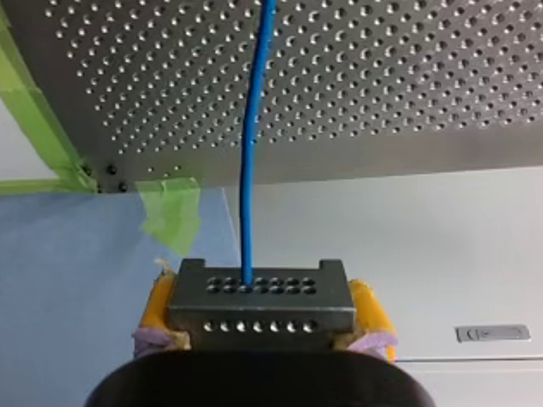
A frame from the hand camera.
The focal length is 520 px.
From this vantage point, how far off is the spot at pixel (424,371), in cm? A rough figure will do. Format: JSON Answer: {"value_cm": 89}
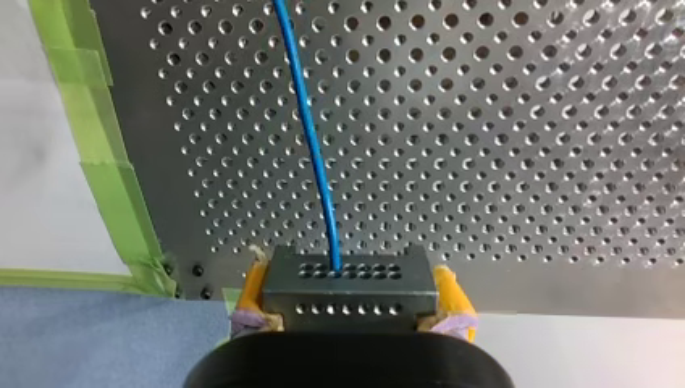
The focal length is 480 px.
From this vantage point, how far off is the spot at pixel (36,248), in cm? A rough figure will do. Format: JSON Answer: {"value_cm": 46}
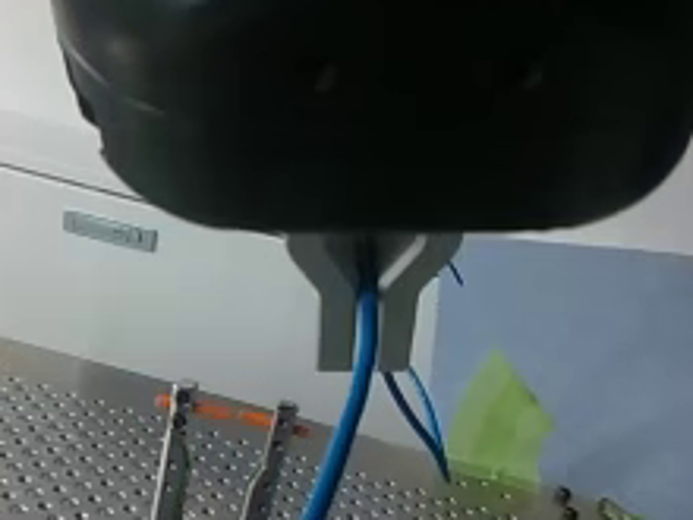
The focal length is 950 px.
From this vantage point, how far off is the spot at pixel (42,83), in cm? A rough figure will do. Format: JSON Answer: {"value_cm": 137}
